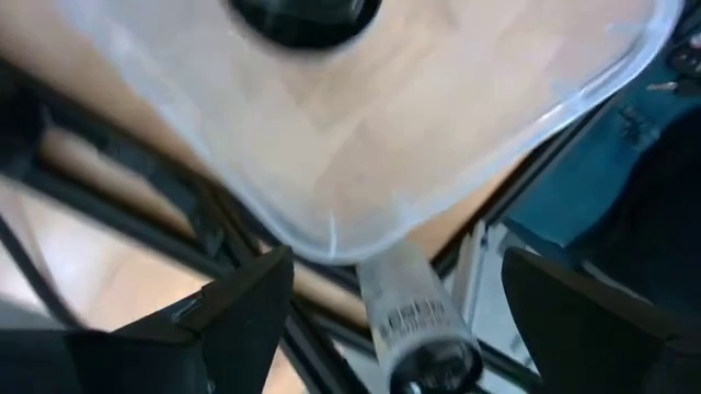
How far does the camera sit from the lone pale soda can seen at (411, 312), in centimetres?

20.3 cm.

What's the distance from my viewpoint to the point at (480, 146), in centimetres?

31.5 cm.

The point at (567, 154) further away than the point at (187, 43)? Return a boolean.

True

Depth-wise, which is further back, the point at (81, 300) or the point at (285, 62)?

The point at (81, 300).

